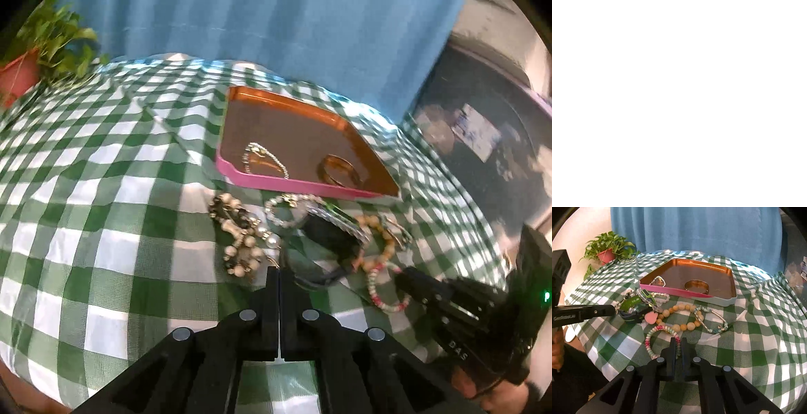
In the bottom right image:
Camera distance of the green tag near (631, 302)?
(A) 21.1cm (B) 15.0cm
B
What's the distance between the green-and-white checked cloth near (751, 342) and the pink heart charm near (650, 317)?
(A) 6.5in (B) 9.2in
A
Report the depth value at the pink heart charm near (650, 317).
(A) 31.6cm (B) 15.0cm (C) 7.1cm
B
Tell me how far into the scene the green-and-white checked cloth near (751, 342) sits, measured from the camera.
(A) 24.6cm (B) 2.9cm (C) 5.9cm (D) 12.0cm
D
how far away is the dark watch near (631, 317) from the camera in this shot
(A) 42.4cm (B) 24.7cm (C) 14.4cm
C
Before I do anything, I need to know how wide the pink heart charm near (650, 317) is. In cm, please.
2.0cm
